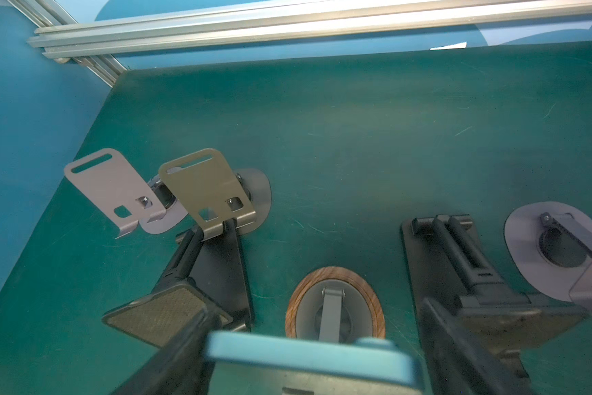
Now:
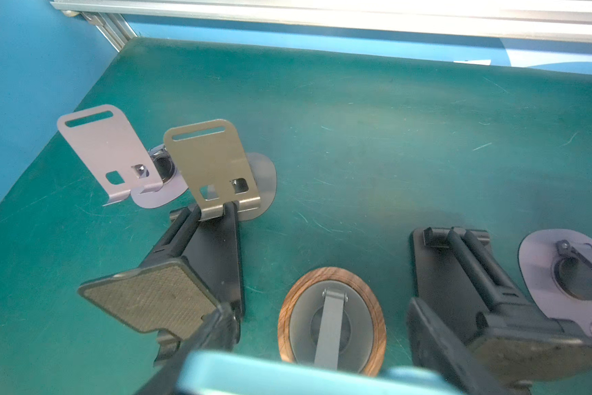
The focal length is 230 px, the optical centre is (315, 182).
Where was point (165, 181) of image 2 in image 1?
[168, 207]
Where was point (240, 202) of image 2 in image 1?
[237, 219]
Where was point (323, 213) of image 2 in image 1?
[317, 216]
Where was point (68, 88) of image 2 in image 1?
[70, 130]
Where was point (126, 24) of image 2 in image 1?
[115, 60]
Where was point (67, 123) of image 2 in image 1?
[72, 170]
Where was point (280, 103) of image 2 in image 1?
[266, 116]
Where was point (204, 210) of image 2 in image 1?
[205, 230]
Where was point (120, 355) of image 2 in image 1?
hidden
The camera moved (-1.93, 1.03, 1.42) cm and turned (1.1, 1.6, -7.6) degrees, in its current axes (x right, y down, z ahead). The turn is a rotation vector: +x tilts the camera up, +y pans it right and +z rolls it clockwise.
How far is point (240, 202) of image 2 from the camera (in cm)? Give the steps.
Same point in image 1: (237, 219)
Lens distortion: small
Without the rotation = (237, 219) rotated by (-1.1, -1.6, 7.6) degrees = (225, 213)
Shift in x = 225 - 240 = -15 px
Pixels from centre = 225 - 315 = -90 px
Depth = (focal length * move right - pixels from centre * move ahead) / shift = (230 * (-1.93) - (-90) * 1.42) / (-15) = (-443.9 - (-127.8)) / (-15) = -316.1 / (-15) = 21.1 cm
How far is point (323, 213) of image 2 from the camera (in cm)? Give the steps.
Same point in image 1: (317, 216)
Lens distortion: small
Without the rotation = (317, 216) rotated by (-1.1, -1.6, 7.6) degrees = (306, 220)
Shift in x = 306 - 323 = -17 px
Pixels from centre = 306 - 315 = -9 px
Depth = (focal length * move right - pixels from centre * move ahead) / shift = (230 * (-1.93) - (-9) * 1.42) / (-17) = (-443.9 - (-12.78)) / (-17) = -431.12 / (-17) = 25.4 cm
